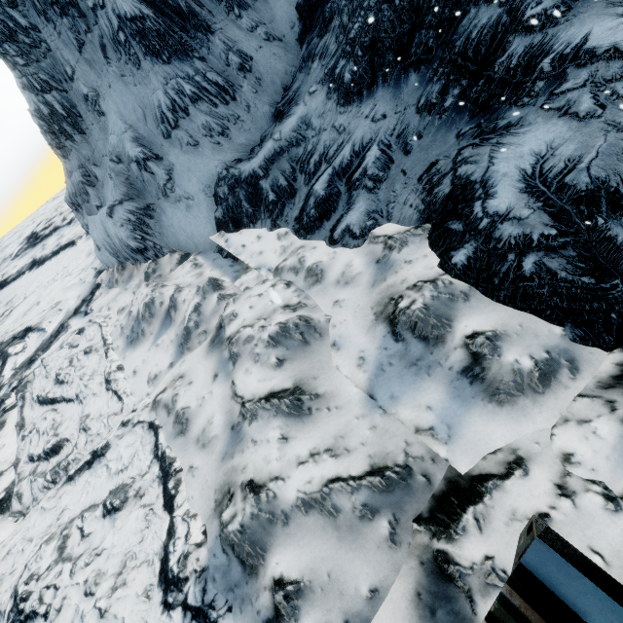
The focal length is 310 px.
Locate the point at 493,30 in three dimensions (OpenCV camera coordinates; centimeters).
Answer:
(382, -592, 656)

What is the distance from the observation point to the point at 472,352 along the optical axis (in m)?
5.36

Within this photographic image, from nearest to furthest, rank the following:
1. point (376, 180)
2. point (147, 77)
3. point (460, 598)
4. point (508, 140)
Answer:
point (460, 598) < point (508, 140) < point (376, 180) < point (147, 77)

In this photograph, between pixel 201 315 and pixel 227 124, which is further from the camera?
pixel 227 124

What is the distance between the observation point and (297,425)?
6121mm

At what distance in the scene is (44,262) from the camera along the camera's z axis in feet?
68.8

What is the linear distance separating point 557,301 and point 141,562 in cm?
928

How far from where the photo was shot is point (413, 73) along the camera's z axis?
26.6 ft

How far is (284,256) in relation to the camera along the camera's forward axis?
9562 millimetres

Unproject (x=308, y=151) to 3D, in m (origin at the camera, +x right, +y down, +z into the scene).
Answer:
(-0.11, -5.17, 10.06)

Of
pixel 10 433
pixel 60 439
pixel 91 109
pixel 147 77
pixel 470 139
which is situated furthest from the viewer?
pixel 91 109

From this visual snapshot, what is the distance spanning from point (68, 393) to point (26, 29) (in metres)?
14.5

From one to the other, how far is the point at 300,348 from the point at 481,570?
4.76m

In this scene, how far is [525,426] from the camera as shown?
15.7 feet

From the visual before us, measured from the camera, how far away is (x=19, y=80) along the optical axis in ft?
43.4

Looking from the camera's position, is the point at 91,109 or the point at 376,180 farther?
the point at 91,109

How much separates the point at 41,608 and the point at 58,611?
0.49 metres

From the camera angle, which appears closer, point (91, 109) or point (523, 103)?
point (523, 103)

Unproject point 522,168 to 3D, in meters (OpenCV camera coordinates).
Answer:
(3.67, -2.48, 5.42)

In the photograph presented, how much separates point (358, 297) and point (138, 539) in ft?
23.4

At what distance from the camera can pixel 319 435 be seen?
592 cm

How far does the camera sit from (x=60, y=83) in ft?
43.7

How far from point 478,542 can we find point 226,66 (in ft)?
53.7
